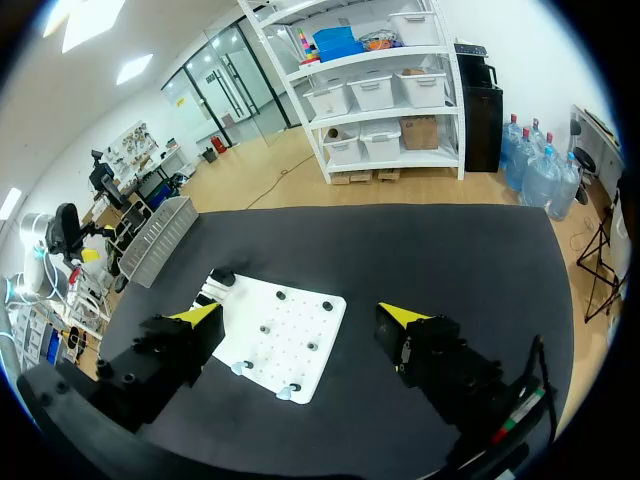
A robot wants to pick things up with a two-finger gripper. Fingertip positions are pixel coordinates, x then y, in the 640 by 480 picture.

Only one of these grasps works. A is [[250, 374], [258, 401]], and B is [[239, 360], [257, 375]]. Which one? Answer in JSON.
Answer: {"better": "B", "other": "finger_hits_object"}

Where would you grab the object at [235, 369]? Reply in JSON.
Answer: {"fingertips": [[243, 356], [249, 382]]}

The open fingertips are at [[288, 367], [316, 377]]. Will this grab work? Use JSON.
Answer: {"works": false, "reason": "misses"}

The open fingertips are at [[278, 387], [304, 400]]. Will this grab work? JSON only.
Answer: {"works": true}

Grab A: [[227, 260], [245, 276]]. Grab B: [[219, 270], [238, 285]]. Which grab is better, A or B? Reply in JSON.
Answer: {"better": "B", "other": "slips"}

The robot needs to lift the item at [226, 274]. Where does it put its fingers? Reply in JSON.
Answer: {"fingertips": [[220, 294], [234, 266]]}

